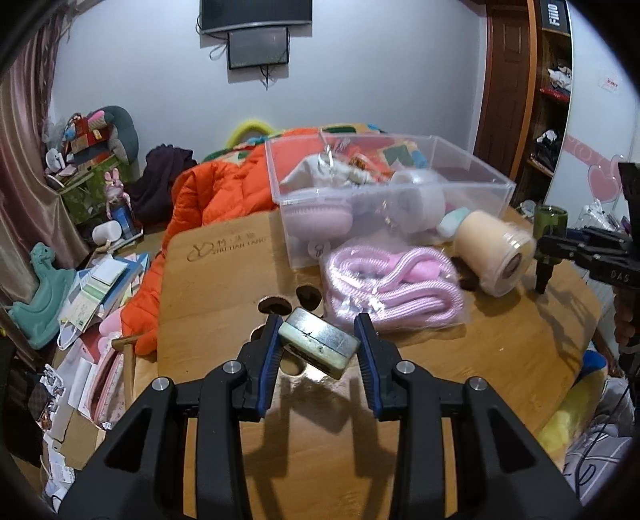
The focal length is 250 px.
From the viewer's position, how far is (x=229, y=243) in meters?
0.24

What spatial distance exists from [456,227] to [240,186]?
12.27 inches

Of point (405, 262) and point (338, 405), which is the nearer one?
point (338, 405)

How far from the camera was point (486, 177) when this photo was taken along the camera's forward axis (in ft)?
0.78

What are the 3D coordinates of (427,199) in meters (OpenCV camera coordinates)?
(0.091, -0.050, 0.191)

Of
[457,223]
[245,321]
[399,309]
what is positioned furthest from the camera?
[457,223]

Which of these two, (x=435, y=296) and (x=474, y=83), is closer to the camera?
(x=435, y=296)

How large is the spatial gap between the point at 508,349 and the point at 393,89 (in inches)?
81.31

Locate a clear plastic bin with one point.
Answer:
[384,192]

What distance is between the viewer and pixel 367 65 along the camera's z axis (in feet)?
4.59

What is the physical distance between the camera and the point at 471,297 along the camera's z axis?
19.2 centimetres

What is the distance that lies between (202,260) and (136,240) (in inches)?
30.72

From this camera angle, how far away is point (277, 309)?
0.19m

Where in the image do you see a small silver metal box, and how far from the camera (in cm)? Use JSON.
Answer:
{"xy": [318, 344], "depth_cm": 9.9}

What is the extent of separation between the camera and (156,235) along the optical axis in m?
0.77

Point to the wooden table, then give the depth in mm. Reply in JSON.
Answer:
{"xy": [500, 360], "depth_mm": 144}

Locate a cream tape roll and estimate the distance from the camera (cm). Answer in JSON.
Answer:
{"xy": [496, 256], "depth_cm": 16.3}

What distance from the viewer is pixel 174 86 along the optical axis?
112.6 centimetres

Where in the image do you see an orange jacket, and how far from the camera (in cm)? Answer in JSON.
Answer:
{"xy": [208, 208], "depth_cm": 34.1}

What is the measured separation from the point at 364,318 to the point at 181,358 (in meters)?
0.14

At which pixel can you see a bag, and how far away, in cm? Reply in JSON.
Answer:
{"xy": [392, 280], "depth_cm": 17.6}

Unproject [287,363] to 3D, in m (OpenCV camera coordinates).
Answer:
(-0.022, 0.071, 0.154)

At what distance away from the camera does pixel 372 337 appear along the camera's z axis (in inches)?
3.81
